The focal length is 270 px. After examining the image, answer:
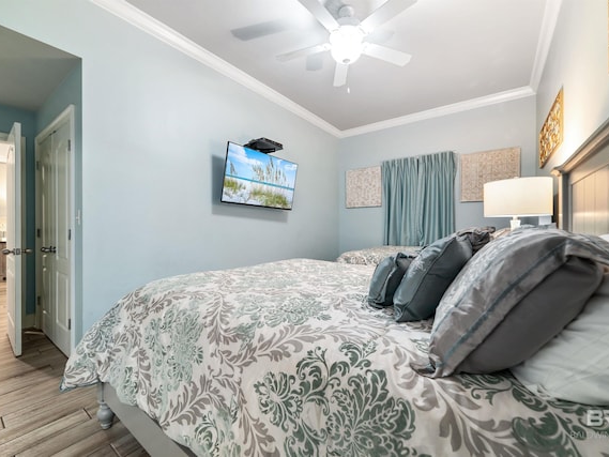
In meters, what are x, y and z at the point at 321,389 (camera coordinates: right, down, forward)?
(0.05, 0.43, 0.71)

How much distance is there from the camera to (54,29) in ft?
6.30

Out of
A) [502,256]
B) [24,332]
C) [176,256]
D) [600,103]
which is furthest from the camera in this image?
[24,332]

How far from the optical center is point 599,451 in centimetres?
44

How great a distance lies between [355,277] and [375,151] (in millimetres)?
3152

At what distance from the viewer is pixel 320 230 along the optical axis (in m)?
4.34

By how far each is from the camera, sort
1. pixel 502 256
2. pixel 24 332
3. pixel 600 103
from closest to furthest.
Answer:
pixel 502 256 → pixel 600 103 → pixel 24 332

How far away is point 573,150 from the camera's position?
5.25ft

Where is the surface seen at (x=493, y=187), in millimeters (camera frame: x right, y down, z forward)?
(1571, -336, 2166)

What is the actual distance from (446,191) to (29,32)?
4248mm

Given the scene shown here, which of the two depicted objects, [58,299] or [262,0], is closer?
[262,0]

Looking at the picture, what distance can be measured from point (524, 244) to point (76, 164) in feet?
8.84

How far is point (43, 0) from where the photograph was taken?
1879mm

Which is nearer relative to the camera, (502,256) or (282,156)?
(502,256)

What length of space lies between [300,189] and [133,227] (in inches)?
88.5

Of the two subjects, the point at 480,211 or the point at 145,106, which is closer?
the point at 145,106

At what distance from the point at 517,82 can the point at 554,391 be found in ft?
12.3

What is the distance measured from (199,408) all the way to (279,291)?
1.82 feet

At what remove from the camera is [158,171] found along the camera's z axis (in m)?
2.41

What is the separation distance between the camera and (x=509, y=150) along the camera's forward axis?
10.6 feet

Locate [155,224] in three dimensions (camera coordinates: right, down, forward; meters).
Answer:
(-1.28, -0.04, 2.39)

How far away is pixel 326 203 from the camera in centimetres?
447

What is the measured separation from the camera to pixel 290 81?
3163 millimetres
